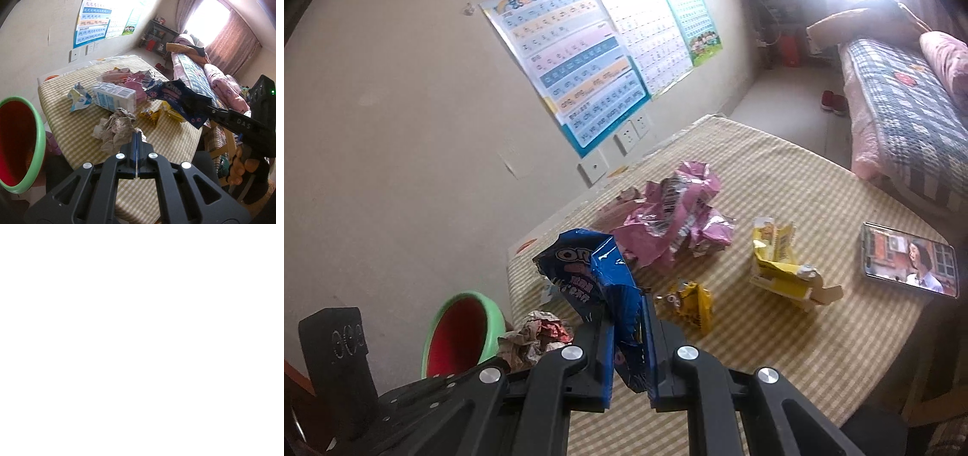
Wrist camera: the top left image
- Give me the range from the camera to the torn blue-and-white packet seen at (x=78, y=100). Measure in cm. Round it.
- Approx. 23 cm.
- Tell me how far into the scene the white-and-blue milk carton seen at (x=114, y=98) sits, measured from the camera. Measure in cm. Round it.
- Approx. 21 cm.
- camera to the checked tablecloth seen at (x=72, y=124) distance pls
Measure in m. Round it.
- Approx. 0.21 m.
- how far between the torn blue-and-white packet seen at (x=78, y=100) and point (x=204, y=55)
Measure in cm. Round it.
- Approx. 168 cm.
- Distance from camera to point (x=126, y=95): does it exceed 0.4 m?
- No.
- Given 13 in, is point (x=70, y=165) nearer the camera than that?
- Yes.
